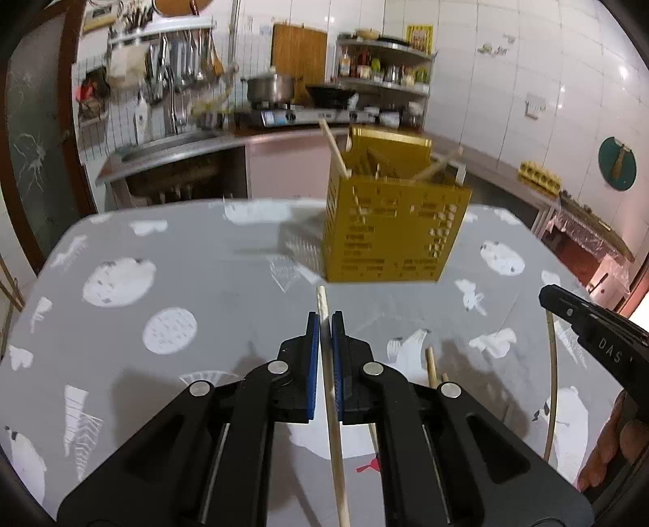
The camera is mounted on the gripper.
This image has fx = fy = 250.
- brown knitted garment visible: False.
